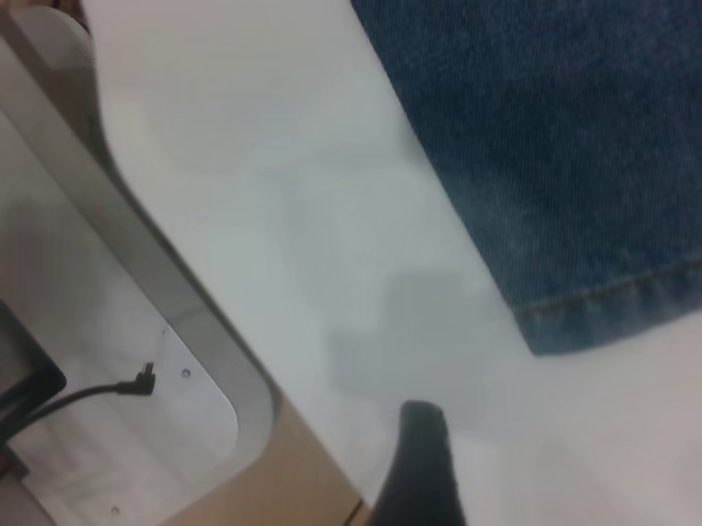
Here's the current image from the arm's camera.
### Which is nearest the camera out of the point at [338, 444] and the point at [341, 27]?
the point at [341, 27]

### distance camera the point at [417, 263]
Give it in centimeters.
~22 cm

### Tell me the distance between the camera and the point at [532, 307]. Give it in centimeters.
~22 cm

### what is distance of the point at [432, 80] to the camera
Give it in centimeters.
~20 cm

